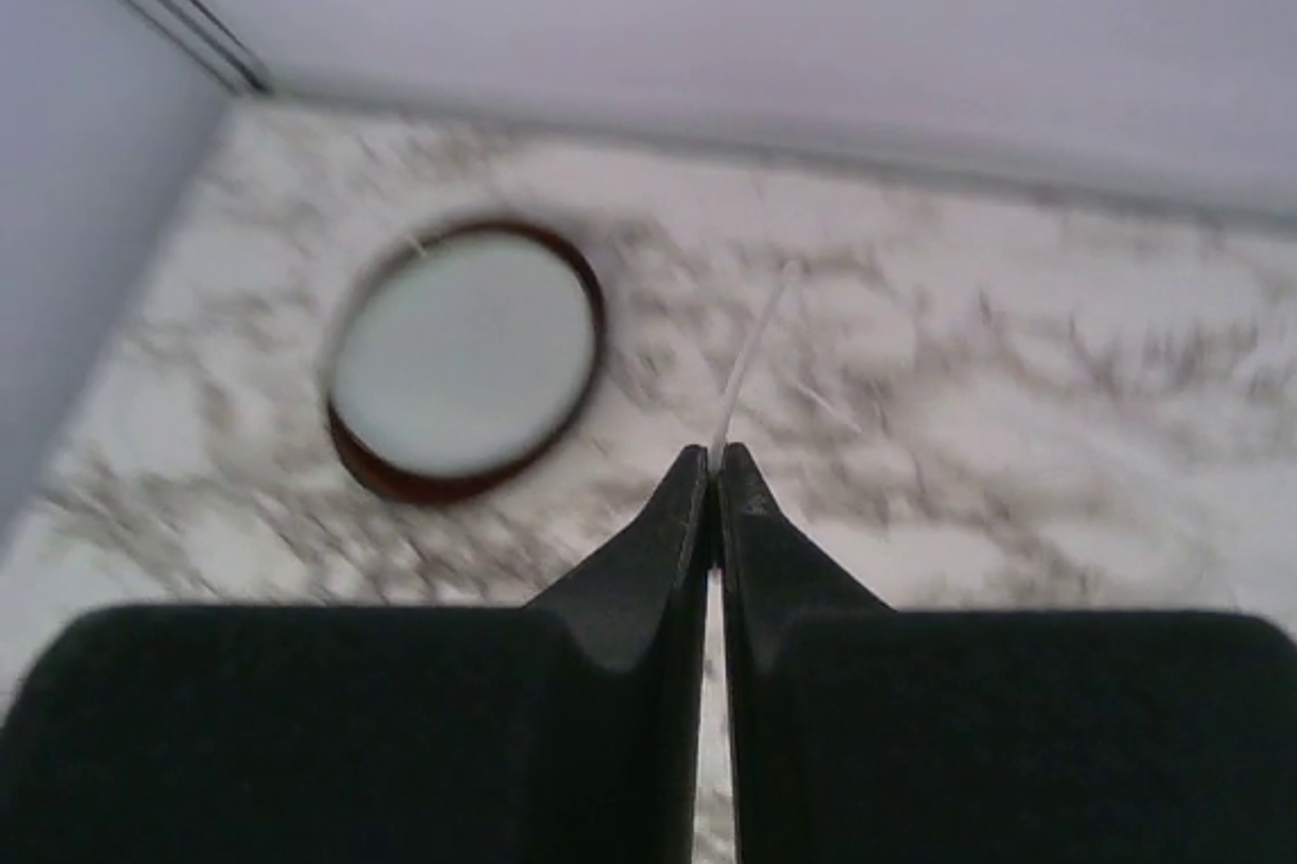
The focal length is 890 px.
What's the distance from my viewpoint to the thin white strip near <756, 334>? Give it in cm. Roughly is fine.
56cm.
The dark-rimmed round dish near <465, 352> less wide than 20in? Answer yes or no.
yes
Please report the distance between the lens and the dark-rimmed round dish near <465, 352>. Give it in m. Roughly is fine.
It's about 0.58m away.
